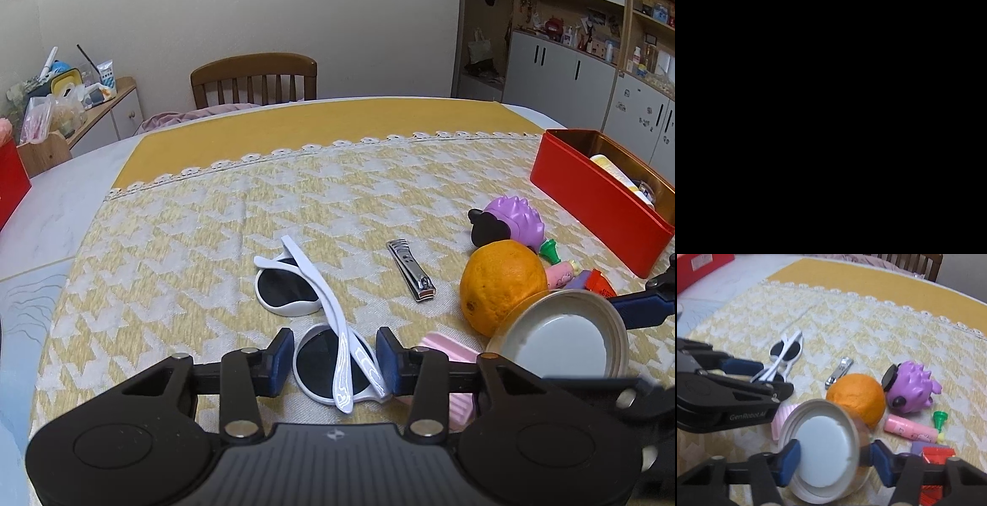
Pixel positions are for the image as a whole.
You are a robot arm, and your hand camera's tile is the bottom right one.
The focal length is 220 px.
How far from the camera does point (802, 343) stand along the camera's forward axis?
0.299 m

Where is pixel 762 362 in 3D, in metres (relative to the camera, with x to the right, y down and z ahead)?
(-0.088, -0.023, 0.275)

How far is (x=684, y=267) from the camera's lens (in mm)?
448

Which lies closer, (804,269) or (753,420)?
(753,420)

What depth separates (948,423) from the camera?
217 mm

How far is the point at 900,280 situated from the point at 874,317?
0.197 meters

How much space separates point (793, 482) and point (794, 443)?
3.0cm

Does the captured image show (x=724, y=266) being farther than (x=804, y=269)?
Yes

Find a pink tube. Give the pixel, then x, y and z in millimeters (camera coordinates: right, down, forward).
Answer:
[910,430], at (74, 46, 195)

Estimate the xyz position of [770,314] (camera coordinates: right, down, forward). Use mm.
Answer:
(-104, -111, 354)

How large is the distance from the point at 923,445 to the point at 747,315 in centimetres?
33.4

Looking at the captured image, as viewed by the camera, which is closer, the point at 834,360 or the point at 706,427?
the point at 706,427

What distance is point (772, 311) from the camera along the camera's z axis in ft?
1.180

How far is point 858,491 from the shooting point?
0.170m

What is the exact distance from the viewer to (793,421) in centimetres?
15.1

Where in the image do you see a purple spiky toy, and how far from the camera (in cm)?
[913,386], 19.6 cm

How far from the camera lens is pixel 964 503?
50mm

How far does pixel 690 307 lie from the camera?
405 millimetres

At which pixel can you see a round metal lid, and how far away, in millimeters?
[822,452], 136 millimeters

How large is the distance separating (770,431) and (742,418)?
76mm
